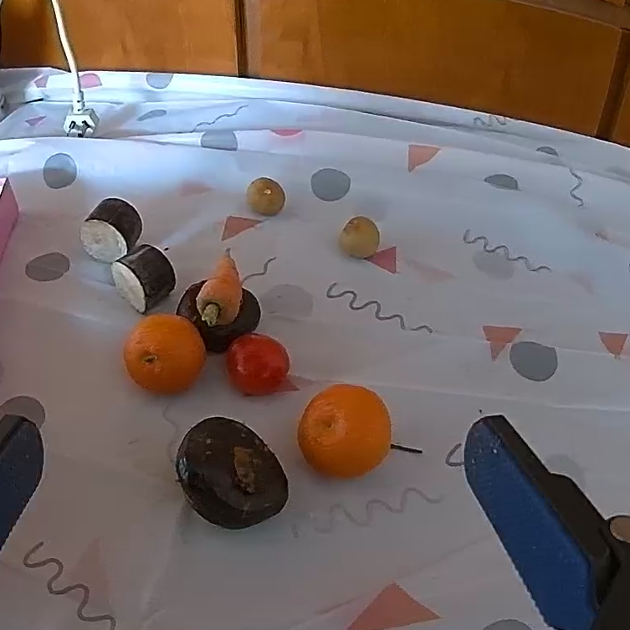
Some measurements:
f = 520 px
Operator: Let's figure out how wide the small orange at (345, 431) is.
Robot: 40 mm
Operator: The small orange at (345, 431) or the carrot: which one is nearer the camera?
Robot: That would be the small orange.
